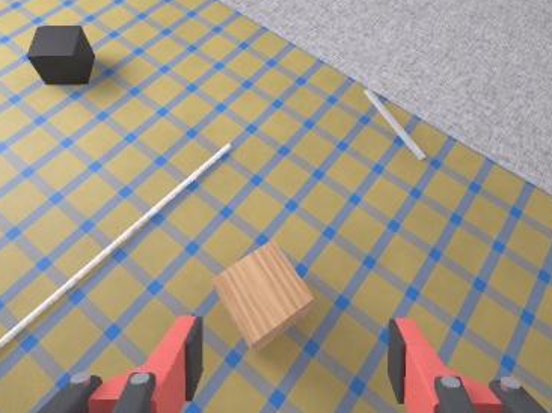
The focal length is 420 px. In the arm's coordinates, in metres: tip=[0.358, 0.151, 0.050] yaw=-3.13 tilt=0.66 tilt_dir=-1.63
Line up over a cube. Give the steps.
Cube: pixel (263, 294)
Where the gripper would land if it went straight down: (284, 372)
Offset right in the image: about -0.014 m
Offset up in the image: about 0.034 m
Image right, in the arm's axes = (cos(yaw), sin(yaw)) = (cos(-3.13), sin(-3.13)) = (-1.000, -0.012)
Image up, in the arm's axes = (-sin(yaw), cos(yaw)) = (0.012, -1.000)
Move = offset right * image right + offset up * image up = -0.014 * (-1.000, -0.012) + 0.034 * (0.012, -1.000) = (0.014, -0.034) m
Goal = tip + move = (0.358, 0.151) + (0.014, -0.034) = (0.372, 0.117) m
Distance to move = sqrt(0.014^2 + (-0.034)^2) = 0.037 m
Lined up already (within 0.02 m)? 0.037 >= 0.02, so no
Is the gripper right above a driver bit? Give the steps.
Driver bit: pixel (395, 125)
Where the gripper would land if it went straight down: (284, 372)
Offset right in the image: about 0.086 m
Offset up in the image: about 0.177 m
Image right, in the arm's axes = (cos(yaw), sin(yaw)) = (cos(-3.13), sin(-3.13)) = (-1.000, -0.012)
Image up, in the arm's axes = (-sin(yaw), cos(yaw)) = (0.012, -1.000)
Move = offset right * image right + offset up * image up = 0.086 * (-1.000, -0.012) + 0.177 * (0.012, -1.000) = (-0.084, -0.178) m
Goal = tip + move = (0.358, 0.151) + (-0.084, -0.178) = (0.274, -0.027) m
Distance to move = sqrt((-0.084)^2 + (-0.178)^2) = 0.197 m
Lined up (within 0.02 m)? 0.197 >= 0.02, so no
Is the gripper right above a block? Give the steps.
Block: pixel (61, 55)
Where the gripper would land if it went straight down: (284, 372)
Offset right in the image: about -0.178 m
Offset up in the image: about 0.212 m
Image right, in the arm's axes = (cos(yaw), sin(yaw)) = (cos(-3.13), sin(-3.13)) = (-1.000, -0.012)
Image up, in the arm's axes = (-sin(yaw), cos(yaw)) = (0.012, -1.000)
Move = offset right * image right + offset up * image up = -0.178 * (-1.000, -0.012) + 0.212 * (0.012, -1.000) = (0.181, -0.210) m
Goal = tip + move = (0.358, 0.151) + (0.181, -0.210) = (0.539, -0.059) m
Distance to move = sqrt(0.181^2 + (-0.210)^2) = 0.277 m
Lined up (within 0.02 m)? 0.277 >= 0.02, so no
